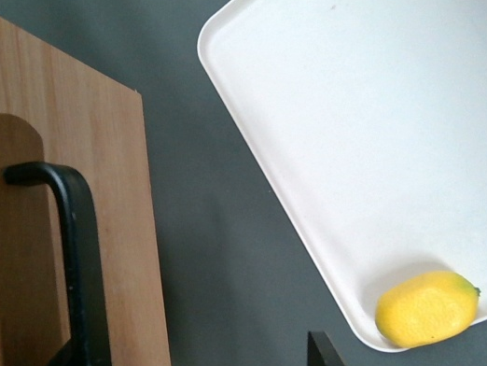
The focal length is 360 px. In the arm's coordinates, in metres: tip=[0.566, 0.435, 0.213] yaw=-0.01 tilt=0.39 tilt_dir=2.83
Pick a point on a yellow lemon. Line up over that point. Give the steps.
Yellow lemon: pixel (431, 307)
Where the gripper would land: (295, 260)
Gap right in the picture ≈ 0.117 m
Gap up in the picture ≈ -0.028 m
Picture right, in the arm's axes = (cos(yaw), sin(yaw)) = (cos(-0.01), sin(-0.01)) = (1.000, -0.010)
Picture up, in the arm's axes = (-sin(yaw), cos(yaw)) = (0.010, 1.000)
Move = gap right · picture right + gap up · picture up = 0.117 · (1.000, -0.010) + (-0.028) · (0.010, 1.000) = (0.117, -0.029) m
Target = tip + move = (0.566, 0.435) + (0.117, -0.029) = (0.683, 0.406) m
Distance to move = √(0.117² + (-0.029)²) = 0.121 m
Lined up to begin with (within 0.02 m)? 0.121 ≥ 0.02, so no
